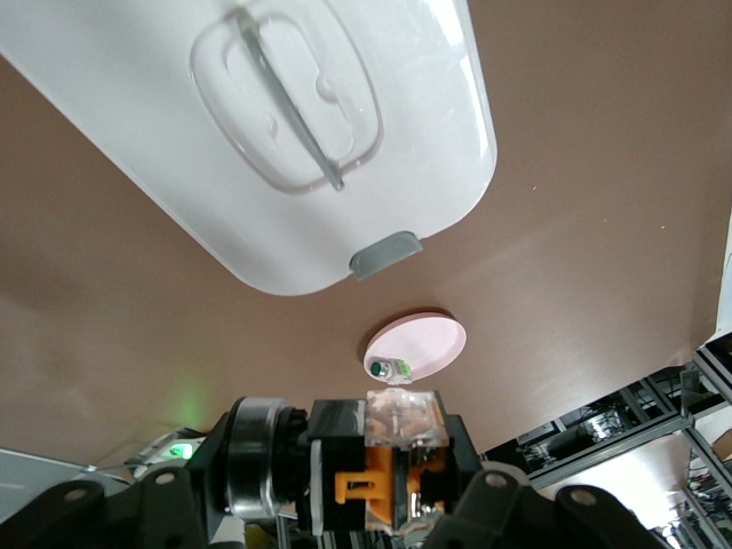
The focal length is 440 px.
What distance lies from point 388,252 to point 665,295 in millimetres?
739

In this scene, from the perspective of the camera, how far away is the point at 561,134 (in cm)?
52.4

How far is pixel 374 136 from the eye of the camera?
0.303 metres

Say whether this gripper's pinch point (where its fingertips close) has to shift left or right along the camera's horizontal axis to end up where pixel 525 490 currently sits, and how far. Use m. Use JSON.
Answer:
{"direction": "right", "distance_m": 0.051}

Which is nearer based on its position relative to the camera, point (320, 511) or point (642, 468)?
point (320, 511)

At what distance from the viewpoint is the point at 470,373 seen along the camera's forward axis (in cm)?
88.4

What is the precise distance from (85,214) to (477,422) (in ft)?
3.043

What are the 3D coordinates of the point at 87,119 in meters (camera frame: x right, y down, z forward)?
(-0.162, -0.092, 0.253)

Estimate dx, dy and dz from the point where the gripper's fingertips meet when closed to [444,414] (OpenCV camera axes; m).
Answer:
(0.036, -0.016, -0.013)

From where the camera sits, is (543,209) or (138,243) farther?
(543,209)

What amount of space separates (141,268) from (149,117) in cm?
30.2

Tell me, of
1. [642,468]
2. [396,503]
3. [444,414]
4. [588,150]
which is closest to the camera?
[396,503]

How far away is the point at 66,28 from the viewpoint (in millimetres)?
220

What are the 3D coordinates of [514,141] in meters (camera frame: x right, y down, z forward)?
(0.168, -0.161, 0.515)

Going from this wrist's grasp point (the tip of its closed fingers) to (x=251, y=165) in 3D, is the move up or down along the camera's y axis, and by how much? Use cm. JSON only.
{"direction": "up", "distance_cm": 13.9}

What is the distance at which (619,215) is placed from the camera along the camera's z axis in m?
0.653

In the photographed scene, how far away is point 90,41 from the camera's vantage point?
0.227 m

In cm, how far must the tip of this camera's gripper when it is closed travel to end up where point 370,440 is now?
4.1

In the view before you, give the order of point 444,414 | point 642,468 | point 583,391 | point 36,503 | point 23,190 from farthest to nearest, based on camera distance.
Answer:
point 642,468
point 583,391
point 23,190
point 444,414
point 36,503

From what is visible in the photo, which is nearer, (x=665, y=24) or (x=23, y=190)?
(x=23, y=190)

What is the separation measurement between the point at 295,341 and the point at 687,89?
1.995 feet

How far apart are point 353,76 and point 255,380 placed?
1.862 feet

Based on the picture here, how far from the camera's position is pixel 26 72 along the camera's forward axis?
0.233 metres

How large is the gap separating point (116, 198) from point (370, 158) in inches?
11.59

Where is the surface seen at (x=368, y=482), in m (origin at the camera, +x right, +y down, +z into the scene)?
(0.000, 0.059, 0.128)

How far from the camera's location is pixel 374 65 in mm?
271

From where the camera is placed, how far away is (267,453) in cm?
12.9
